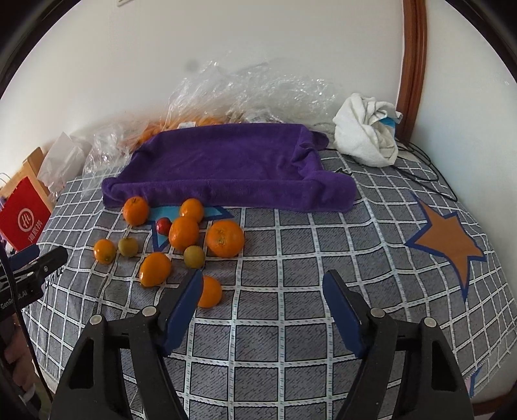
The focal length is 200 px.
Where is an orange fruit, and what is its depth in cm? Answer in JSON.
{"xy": [225, 235], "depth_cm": 20.1}
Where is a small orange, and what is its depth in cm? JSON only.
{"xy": [184, 234], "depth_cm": 20.4}
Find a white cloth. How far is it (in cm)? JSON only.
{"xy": [361, 137], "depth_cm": 29.7}
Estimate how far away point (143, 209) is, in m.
0.24
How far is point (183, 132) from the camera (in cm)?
39.2
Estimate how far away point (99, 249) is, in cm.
19.5
